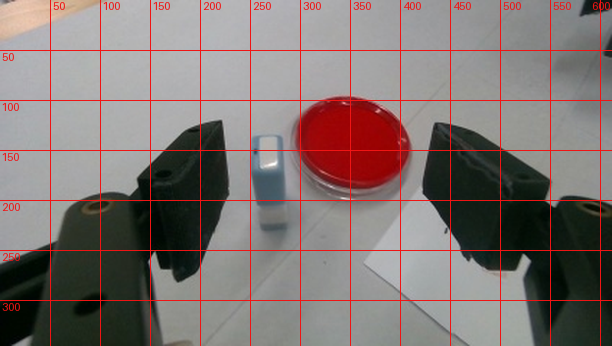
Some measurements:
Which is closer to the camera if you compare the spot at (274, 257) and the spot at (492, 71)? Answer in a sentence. The spot at (274, 257) is nearer.
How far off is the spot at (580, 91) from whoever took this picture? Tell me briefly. Close to 0.274 m.
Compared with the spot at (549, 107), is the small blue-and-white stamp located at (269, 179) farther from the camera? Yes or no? no
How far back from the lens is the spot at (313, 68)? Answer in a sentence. I'd say 0.263 m.
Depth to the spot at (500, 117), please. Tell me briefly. 0.248 m or so.
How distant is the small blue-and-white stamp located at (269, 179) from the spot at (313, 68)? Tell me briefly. Close to 0.149 m.
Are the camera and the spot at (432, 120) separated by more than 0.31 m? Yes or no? no
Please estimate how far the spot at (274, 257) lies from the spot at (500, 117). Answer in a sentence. The distance is about 0.209 m.
